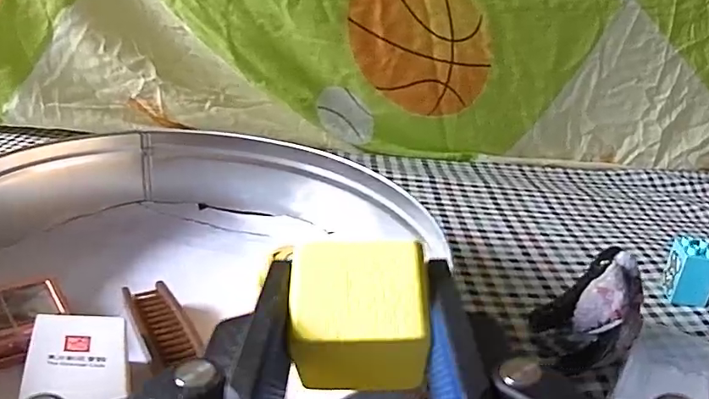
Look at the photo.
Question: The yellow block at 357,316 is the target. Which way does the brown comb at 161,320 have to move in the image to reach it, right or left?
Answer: Right.

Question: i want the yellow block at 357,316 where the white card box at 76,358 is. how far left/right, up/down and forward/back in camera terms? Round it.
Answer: Left 11 centimetres; down 5 centimetres; forward 7 centimetres.

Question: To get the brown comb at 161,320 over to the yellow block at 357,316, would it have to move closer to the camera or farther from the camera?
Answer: Closer.

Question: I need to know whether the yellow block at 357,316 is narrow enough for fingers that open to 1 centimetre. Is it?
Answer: No.

